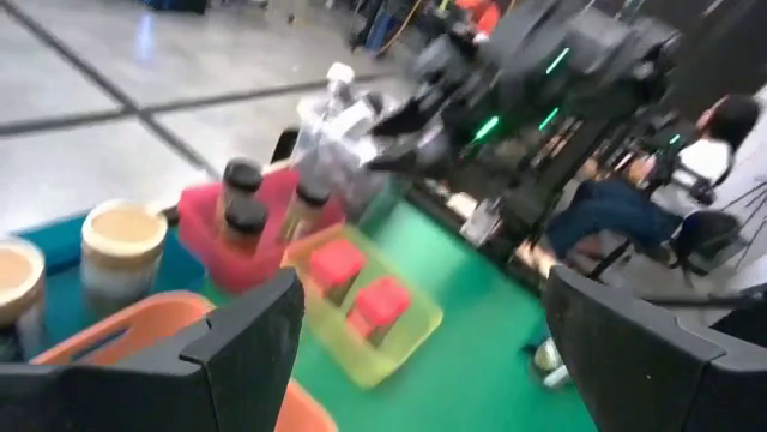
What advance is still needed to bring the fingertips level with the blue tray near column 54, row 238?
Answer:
237 millimetres
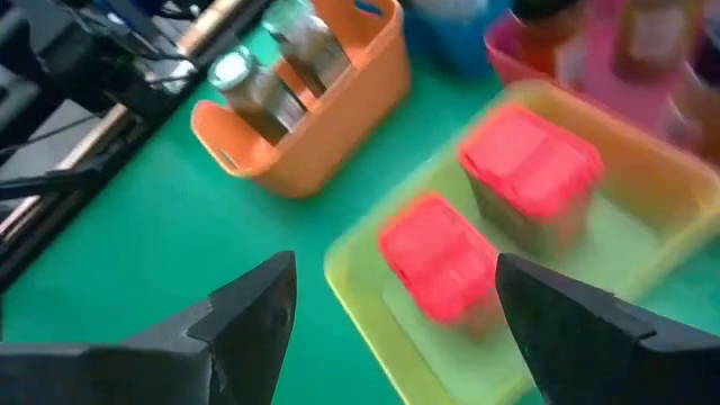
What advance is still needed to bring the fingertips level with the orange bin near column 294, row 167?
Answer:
207 millimetres
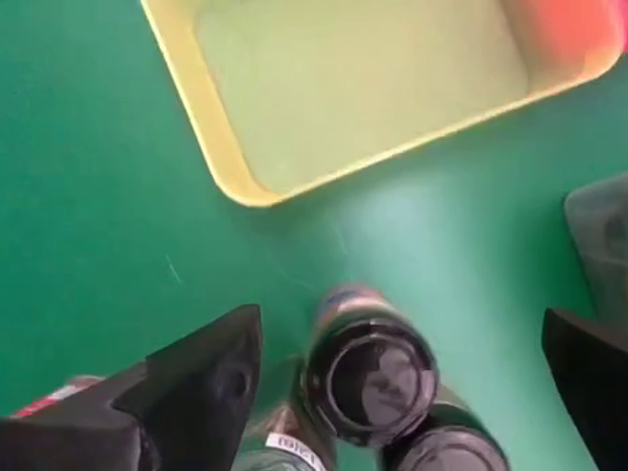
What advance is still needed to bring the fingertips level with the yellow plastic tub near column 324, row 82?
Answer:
163 millimetres
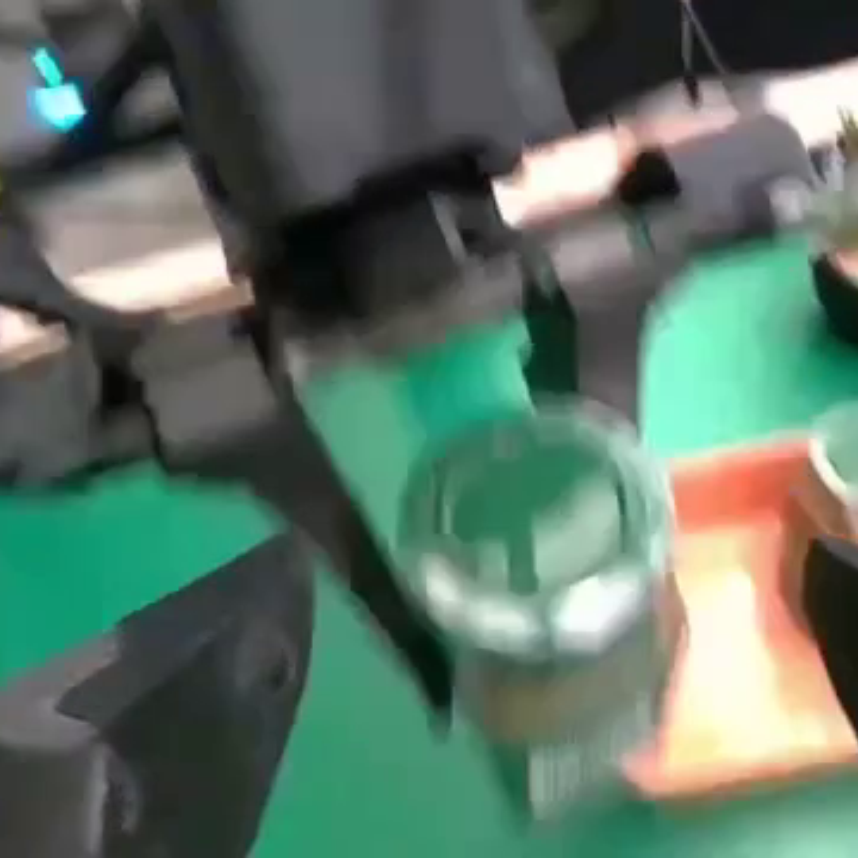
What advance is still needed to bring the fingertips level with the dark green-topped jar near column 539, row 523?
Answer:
19 millimetres
